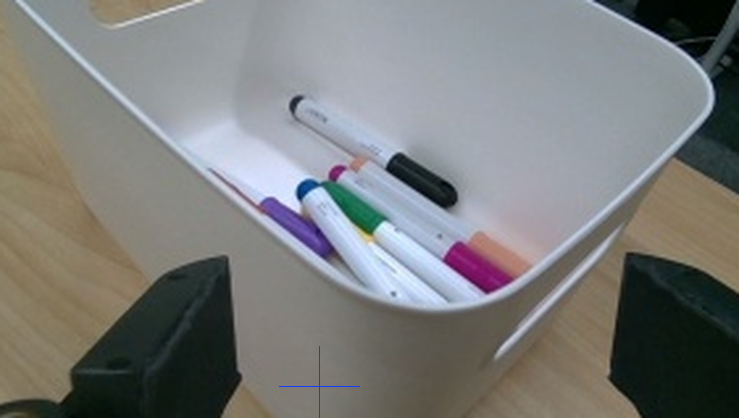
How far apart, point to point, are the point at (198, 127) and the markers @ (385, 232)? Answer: The estimated distance from the markers @ (385, 232) to the point at (198, 127) is 14.3 cm.
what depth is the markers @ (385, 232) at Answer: Along the camera's viewing axis, the markers @ (385, 232) are 31.8 cm out.
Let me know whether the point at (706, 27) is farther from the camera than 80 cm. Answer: Yes.
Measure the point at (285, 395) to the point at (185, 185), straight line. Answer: The distance from the point at (285, 395) to the point at (185, 185) is 9.0 cm.
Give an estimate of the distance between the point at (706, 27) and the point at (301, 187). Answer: The point at (706, 27) and the point at (301, 187) sit about 203.7 cm from each other.
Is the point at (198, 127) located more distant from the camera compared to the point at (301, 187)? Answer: Yes.
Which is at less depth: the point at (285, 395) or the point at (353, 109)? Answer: Depth-wise, of the point at (285, 395) and the point at (353, 109), the nearer is the point at (285, 395).
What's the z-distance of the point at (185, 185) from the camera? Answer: The camera's distance to the point at (185, 185) comes out to 17.1 cm.
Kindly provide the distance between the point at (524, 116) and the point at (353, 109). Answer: The point at (524, 116) and the point at (353, 109) sit about 12.1 cm from each other.
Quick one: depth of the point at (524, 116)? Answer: Looking through the camera, the point at (524, 116) is about 28.6 cm away.
